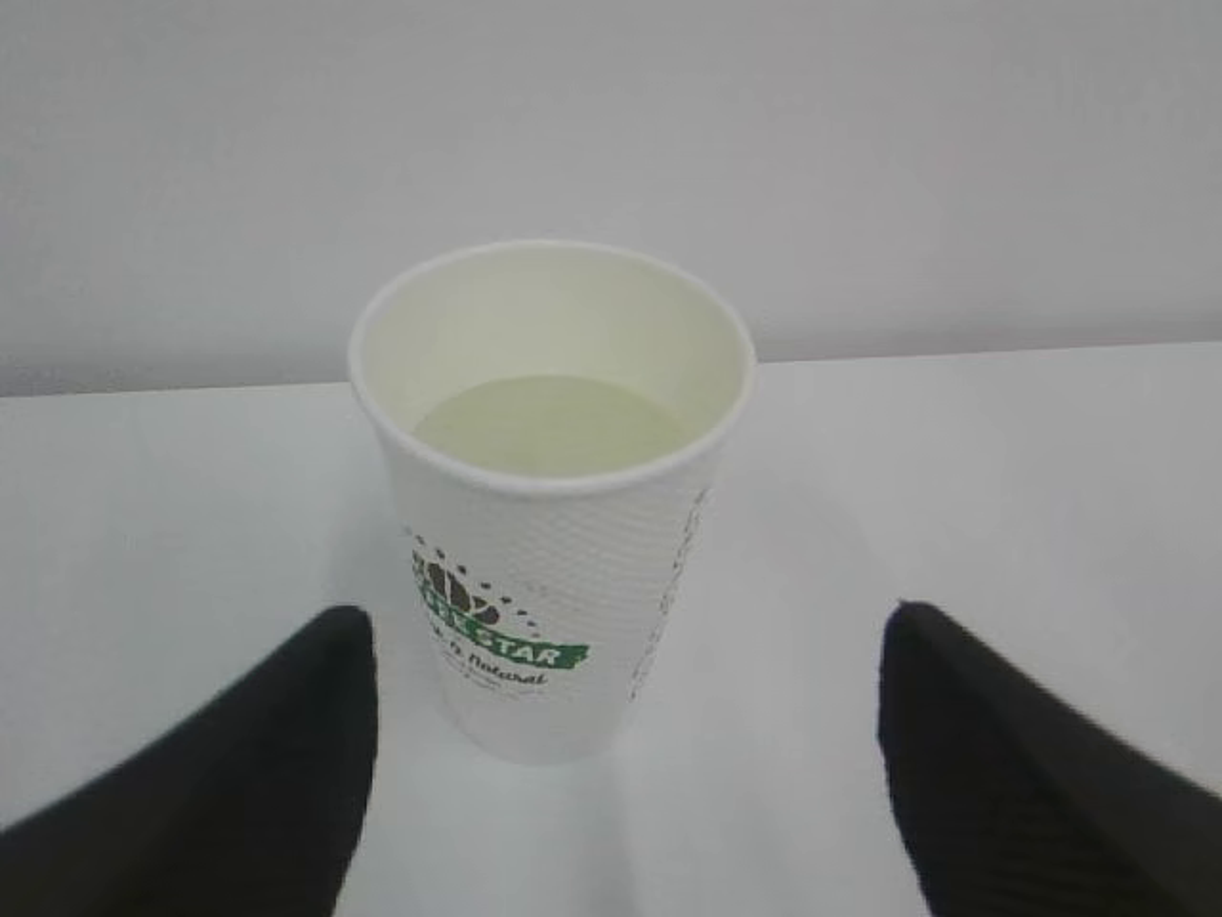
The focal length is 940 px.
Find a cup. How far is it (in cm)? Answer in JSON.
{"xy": [554, 488], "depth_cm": 16.5}
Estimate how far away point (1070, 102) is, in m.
0.352
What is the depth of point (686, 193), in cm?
35.4
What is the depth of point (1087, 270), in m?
0.412
